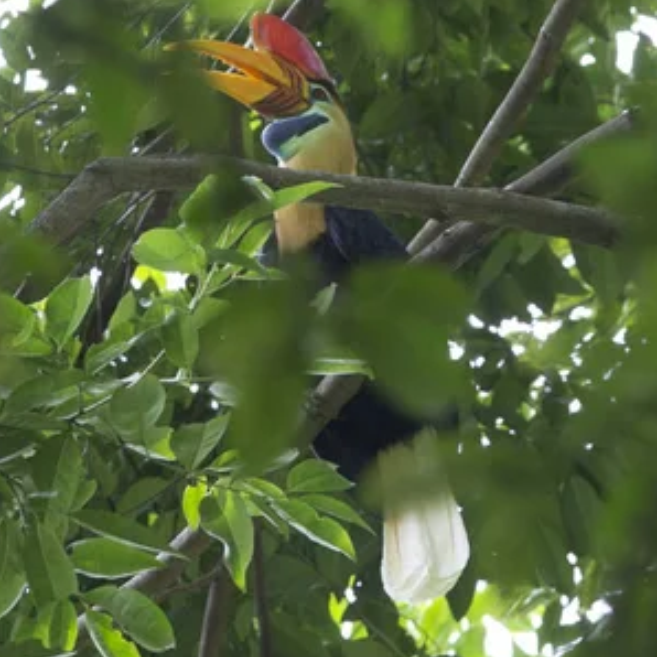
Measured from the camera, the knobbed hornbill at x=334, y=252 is 3.1m away.
